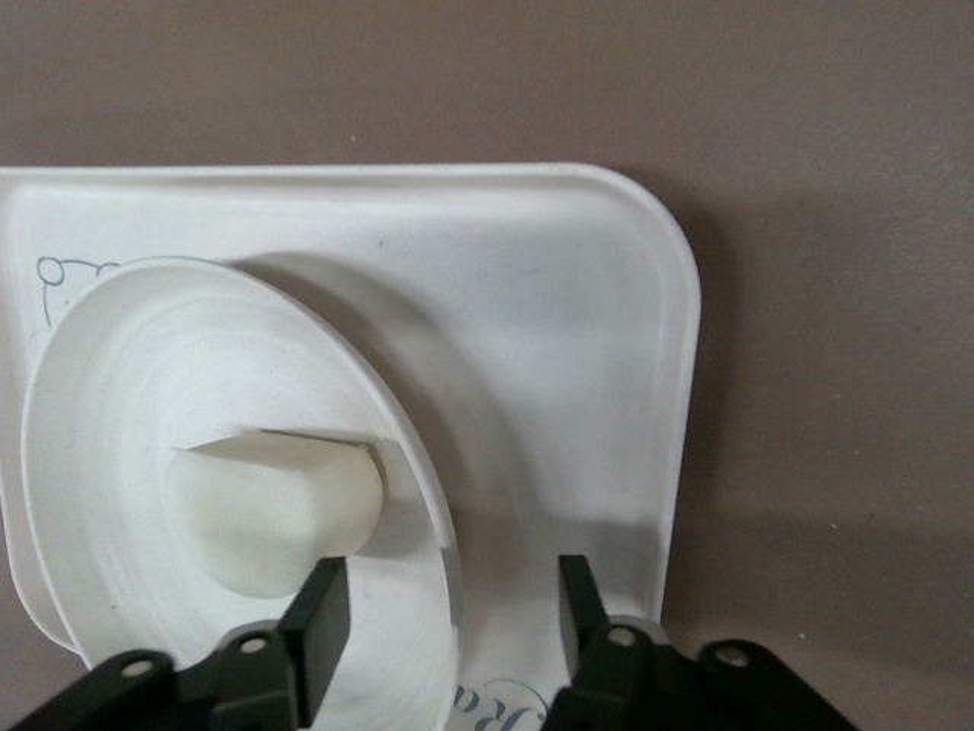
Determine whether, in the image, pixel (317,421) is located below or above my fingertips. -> Above
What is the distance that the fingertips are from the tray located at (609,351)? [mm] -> 77 mm
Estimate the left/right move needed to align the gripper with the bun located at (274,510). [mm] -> Left: 49 mm
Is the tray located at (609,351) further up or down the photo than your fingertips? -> Up
